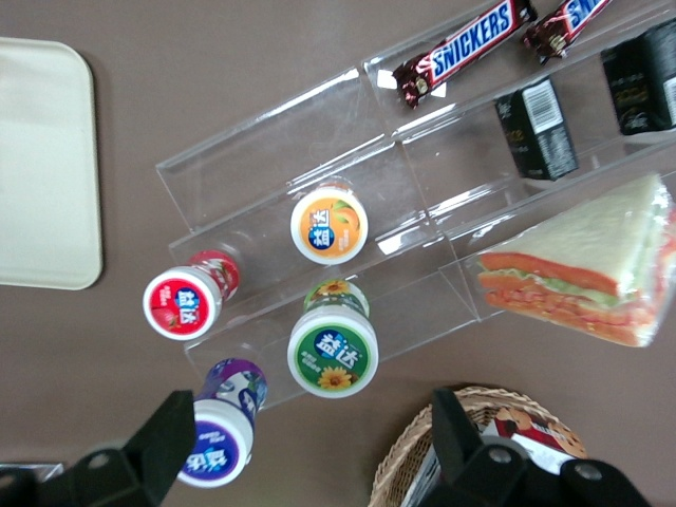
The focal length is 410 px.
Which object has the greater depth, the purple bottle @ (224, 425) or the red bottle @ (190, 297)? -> The red bottle is deeper.
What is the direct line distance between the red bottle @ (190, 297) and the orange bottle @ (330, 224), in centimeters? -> roughly 11.8 cm
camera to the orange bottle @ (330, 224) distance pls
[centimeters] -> The camera is 28.8 cm from the orange bottle @ (330, 224).
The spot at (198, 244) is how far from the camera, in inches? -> Depth: 18.4 in.
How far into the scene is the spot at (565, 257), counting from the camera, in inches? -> 9.4 in, roughly.
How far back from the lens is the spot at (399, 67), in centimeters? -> The camera is 39.1 cm from the spot at (399, 67).
